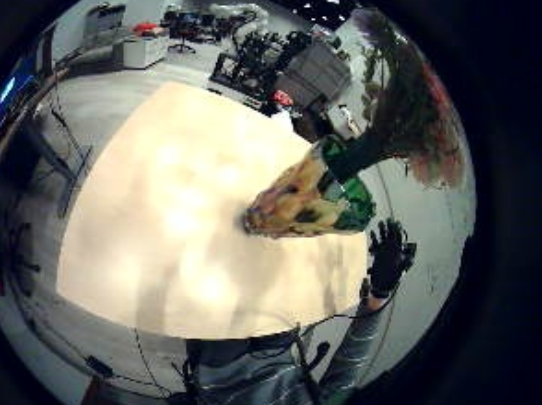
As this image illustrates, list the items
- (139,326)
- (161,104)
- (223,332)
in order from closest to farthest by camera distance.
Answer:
(139,326), (223,332), (161,104)

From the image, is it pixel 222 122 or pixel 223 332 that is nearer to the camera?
pixel 223 332

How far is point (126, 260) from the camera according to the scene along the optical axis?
0.475ft

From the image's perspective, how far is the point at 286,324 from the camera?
292 mm

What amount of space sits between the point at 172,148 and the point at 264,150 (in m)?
0.29

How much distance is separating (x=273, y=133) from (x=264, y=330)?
0.63 metres

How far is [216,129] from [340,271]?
0.64 meters

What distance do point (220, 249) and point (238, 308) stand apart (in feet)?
0.43

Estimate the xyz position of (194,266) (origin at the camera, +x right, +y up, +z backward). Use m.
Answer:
(-0.134, -0.117, -0.219)

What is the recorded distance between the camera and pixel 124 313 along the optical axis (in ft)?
0.35

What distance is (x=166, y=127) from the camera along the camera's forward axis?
0.902ft

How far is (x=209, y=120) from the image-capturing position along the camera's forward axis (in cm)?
37.0

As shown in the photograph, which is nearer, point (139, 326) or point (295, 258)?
point (139, 326)

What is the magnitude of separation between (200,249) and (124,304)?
0.18 meters

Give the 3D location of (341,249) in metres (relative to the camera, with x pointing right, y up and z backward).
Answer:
(0.291, -0.179, -0.544)

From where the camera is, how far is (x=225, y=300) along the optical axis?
0.23 metres

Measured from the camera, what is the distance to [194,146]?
30.7cm

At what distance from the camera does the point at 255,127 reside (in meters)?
0.49

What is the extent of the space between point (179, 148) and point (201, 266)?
0.27 meters

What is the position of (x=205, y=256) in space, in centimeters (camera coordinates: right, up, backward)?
(-11.9, -10.3, -23.8)

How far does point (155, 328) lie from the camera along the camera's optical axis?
130 mm

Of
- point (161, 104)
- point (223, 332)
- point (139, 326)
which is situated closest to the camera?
point (139, 326)

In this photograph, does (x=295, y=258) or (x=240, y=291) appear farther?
(x=295, y=258)
